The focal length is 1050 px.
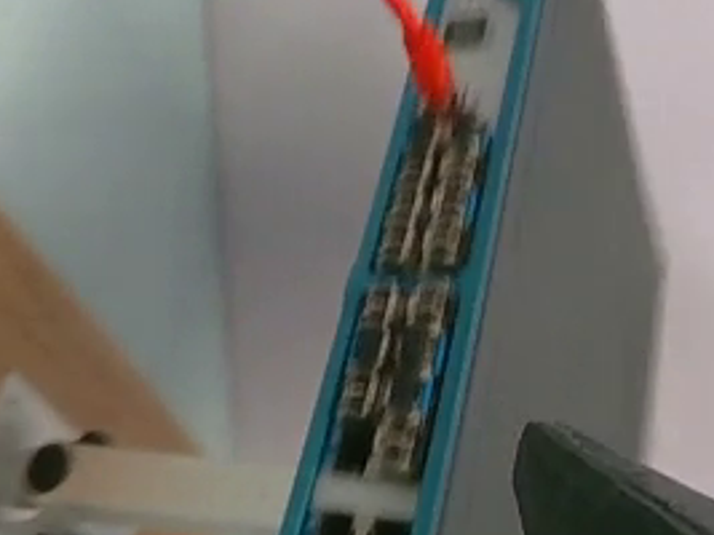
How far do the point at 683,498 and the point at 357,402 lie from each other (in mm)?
176

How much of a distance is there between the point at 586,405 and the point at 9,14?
356 millimetres

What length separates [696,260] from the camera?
63.3cm

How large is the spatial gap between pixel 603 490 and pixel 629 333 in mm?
428

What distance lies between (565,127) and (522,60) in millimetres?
58

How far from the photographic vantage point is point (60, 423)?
58.3 centimetres

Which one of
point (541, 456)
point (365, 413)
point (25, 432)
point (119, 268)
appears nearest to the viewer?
point (541, 456)

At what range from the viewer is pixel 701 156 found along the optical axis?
620mm

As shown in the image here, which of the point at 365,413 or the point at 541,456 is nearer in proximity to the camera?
the point at 541,456

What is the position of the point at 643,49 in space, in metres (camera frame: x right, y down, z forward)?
(0.161, -0.124, 0.620)

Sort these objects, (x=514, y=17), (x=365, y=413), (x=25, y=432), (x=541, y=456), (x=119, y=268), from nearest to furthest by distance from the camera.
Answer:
(x=541, y=456) < (x=365, y=413) < (x=514, y=17) < (x=25, y=432) < (x=119, y=268)

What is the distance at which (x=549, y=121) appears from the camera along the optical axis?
14.67 inches

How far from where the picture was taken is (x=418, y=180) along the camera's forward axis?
0.325 metres

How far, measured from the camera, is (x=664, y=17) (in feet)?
2.008

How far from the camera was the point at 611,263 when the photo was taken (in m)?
0.486

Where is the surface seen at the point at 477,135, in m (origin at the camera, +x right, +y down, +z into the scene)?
(0.036, -0.041, 0.332)

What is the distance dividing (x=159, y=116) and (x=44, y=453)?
27.3cm

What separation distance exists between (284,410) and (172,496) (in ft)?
1.015

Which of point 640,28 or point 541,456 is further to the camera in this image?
point 640,28

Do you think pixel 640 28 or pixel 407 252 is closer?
pixel 407 252

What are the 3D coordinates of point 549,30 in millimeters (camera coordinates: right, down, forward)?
(66, -83, 376)

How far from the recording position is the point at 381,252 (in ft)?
1.030

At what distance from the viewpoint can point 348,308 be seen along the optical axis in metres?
0.306
